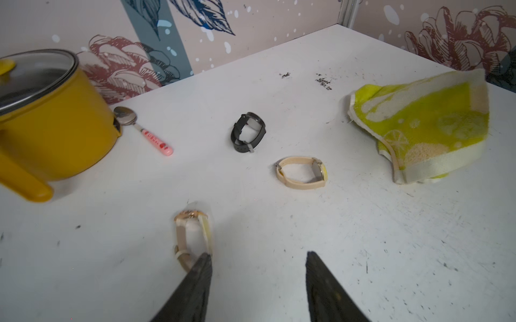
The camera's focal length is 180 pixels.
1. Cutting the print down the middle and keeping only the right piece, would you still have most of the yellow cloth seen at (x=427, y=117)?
Yes.
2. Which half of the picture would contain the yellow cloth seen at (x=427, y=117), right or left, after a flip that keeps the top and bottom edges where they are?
Left.
